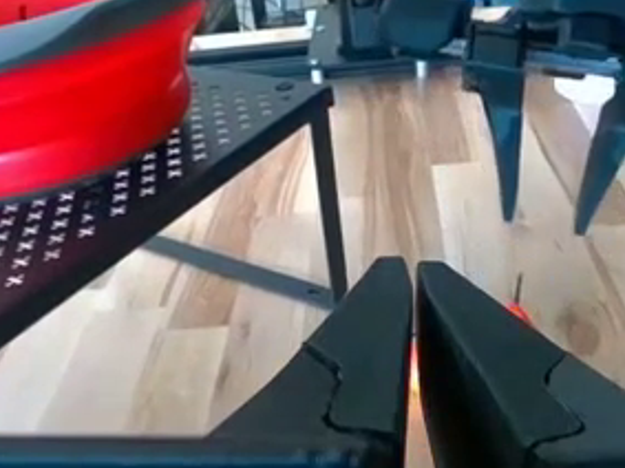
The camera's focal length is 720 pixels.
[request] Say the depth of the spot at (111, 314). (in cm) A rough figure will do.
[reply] The spot at (111, 314) sits about 45 centimeters away.
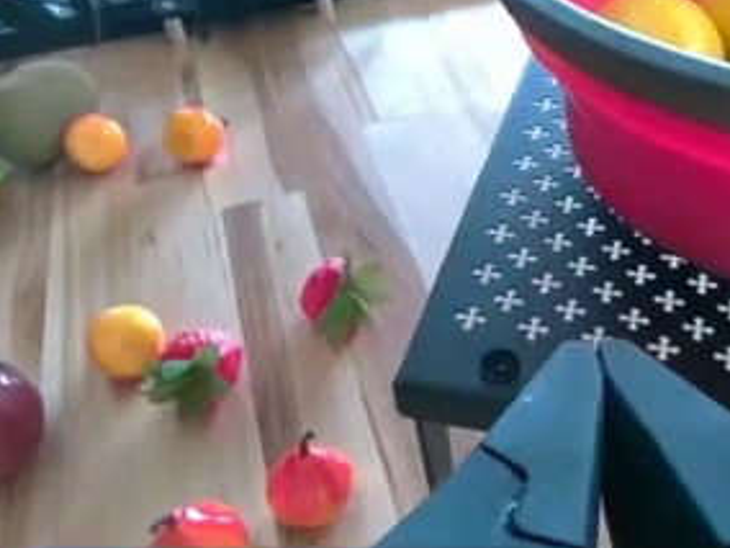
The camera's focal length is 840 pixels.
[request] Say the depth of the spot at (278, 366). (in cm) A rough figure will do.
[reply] The spot at (278, 366) sits about 39 centimeters away.
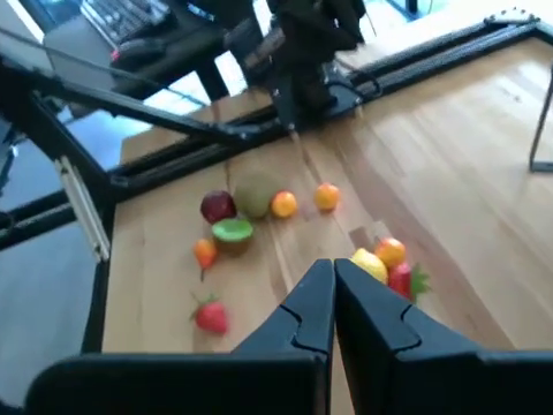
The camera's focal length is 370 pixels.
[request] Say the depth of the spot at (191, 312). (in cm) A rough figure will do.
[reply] The spot at (191, 312) sits about 44 centimeters away.
